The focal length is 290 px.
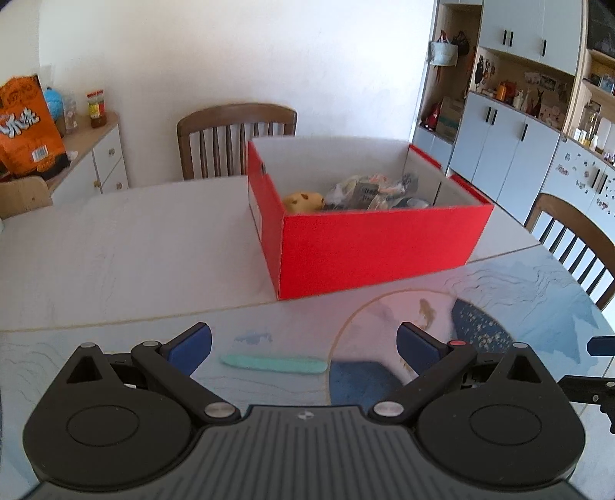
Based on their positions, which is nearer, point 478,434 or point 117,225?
point 478,434

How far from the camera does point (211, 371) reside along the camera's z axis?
23.0 centimetres

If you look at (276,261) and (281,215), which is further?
(276,261)

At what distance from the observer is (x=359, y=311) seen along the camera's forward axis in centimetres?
30.0

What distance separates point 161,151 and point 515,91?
8.927 feet

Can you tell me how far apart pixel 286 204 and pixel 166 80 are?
2.837ft

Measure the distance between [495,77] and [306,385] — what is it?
2.96 meters

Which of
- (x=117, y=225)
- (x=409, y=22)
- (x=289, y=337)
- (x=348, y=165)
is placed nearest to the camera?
(x=289, y=337)

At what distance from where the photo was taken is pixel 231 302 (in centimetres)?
29.2

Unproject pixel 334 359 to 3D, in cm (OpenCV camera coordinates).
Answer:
(2.8, 9.6, 25.3)

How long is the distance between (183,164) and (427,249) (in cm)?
88.0

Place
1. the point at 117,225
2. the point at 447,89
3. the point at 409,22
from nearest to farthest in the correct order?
the point at 117,225
the point at 409,22
the point at 447,89

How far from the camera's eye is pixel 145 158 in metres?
0.97

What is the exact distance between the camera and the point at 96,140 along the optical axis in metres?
0.65

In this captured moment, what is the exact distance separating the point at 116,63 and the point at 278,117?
669 mm

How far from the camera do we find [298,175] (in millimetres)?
432

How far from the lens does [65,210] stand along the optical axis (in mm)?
395

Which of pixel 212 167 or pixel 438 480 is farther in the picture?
pixel 212 167

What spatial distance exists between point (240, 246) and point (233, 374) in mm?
178

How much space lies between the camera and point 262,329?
272mm

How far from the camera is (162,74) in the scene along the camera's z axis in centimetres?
78.8

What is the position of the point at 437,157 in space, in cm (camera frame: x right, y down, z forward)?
(134.3, -99.3, 255.8)

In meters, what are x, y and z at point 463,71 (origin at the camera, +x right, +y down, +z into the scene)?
(1.578, -1.833, 2.089)
